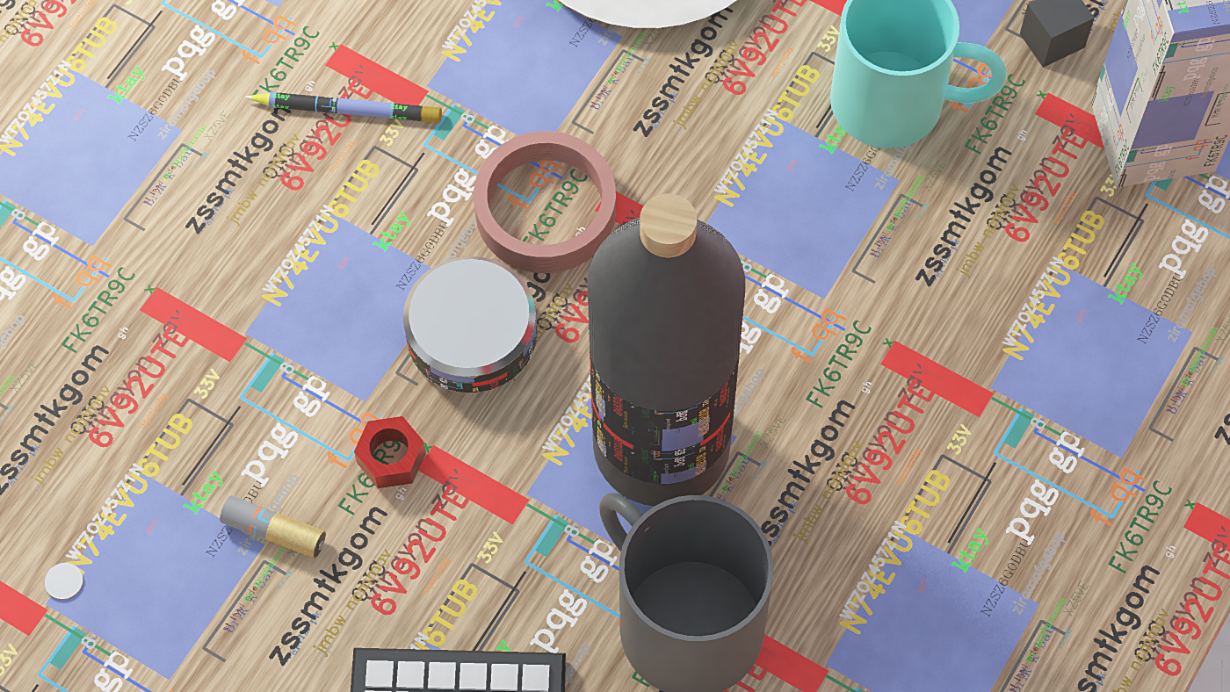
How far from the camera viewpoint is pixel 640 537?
1486mm

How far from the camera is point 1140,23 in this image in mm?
1567

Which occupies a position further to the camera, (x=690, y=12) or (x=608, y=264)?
(x=690, y=12)

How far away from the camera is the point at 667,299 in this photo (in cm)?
135.7

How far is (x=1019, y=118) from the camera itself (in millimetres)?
1707

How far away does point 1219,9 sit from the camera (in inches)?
59.56

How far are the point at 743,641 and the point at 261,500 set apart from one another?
0.332m

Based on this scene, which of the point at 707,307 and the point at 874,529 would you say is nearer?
the point at 707,307

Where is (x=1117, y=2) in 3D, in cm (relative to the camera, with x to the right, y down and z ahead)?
(34.8, -23.8, 174.4)

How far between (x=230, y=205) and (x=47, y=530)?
252 mm

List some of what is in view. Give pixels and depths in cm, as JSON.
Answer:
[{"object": "mug", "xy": [901, 46], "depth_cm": 171.5}, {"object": "nut", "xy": [384, 434], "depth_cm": 160.0}]

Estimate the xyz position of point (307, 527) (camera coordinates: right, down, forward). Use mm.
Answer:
(-192, 113, 1570)

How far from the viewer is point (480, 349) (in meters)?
1.599

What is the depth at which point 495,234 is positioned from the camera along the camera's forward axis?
164.6cm

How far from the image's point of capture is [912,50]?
5.623 feet

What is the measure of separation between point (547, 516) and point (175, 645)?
0.244 m

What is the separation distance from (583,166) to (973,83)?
0.274 m
